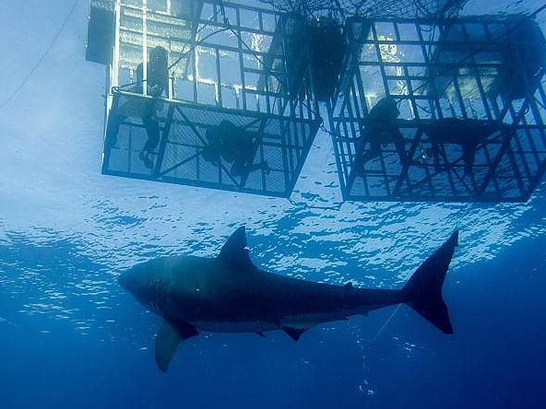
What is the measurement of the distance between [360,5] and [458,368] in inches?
2776

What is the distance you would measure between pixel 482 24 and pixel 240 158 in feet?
21.8

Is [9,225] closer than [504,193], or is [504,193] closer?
[504,193]

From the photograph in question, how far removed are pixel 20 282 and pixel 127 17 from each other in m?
25.8

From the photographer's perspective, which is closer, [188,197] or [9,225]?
[188,197]

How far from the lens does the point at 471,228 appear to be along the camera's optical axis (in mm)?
21465

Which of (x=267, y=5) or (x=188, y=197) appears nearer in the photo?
(x=267, y=5)

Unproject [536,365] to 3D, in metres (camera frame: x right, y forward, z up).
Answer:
(43.21, 60.30, -26.46)

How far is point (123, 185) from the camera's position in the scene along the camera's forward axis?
1684 centimetres

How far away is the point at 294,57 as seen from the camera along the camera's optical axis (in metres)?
9.38

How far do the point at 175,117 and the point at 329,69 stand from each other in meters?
3.94

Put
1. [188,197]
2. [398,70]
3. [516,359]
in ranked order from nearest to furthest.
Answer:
[398,70] < [188,197] < [516,359]

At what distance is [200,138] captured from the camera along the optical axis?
8.80 m

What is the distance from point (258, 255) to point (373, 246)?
6.95 metres

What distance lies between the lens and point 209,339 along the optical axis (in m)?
44.6

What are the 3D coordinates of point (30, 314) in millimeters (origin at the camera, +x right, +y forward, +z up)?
(-20808, 35209, -9536)

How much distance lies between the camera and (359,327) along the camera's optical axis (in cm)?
4372

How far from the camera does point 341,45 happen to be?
9218mm

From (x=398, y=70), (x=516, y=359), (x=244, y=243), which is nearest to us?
(x=244, y=243)

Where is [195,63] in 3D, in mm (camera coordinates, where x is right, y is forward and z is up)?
(-1600, 8280, 2971)

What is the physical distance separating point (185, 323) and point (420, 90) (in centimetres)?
902

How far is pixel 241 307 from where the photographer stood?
464cm

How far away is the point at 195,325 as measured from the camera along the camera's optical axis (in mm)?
5007
